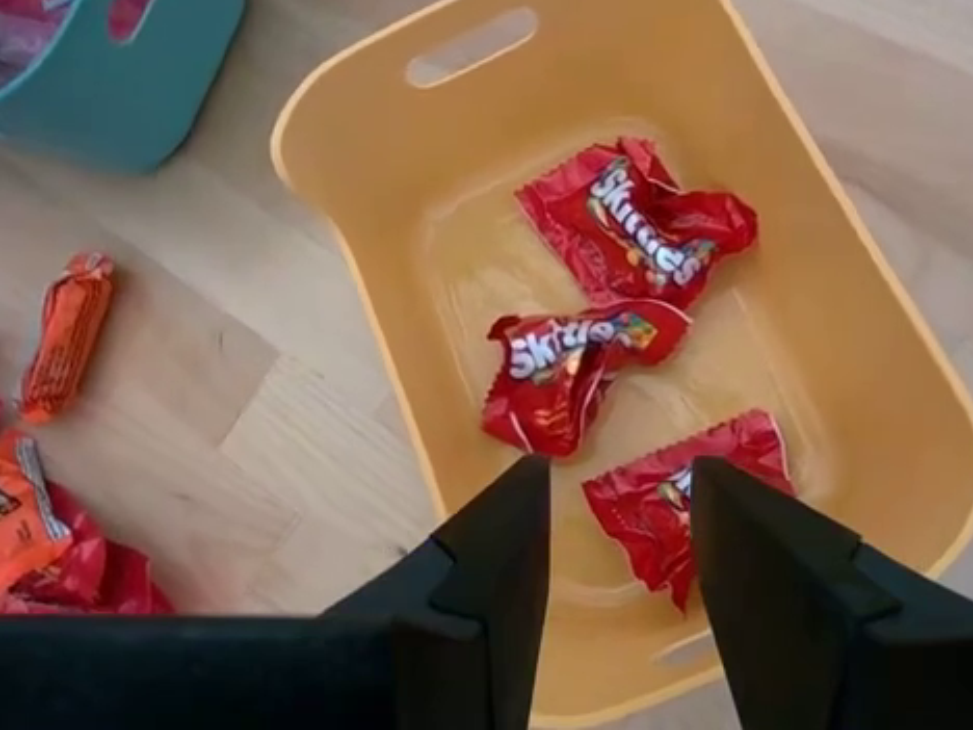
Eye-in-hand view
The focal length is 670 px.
1. How far should the end effector advance along its axis to be level with the yellow bin at pixel (406,157)?
(A) 0.161 metres
(B) 0.361 metres
(C) 0.241 metres
(D) 0.108 metres
A
2. Which side would I find the yellow bin at pixel (406,157) on relative to my fingers, left or right?
(A) left
(B) right
A
3. Would moving the gripper 0.1 metres in its pointing direction leave it still before the orange candy at pixel (80,296)?
(A) No
(B) Yes
B
4. To get my fingers lined up with the orange candy at pixel (80,296), which way and how far do I move sideways?
(A) left by 0.214 metres
(B) right by 0.214 metres
A
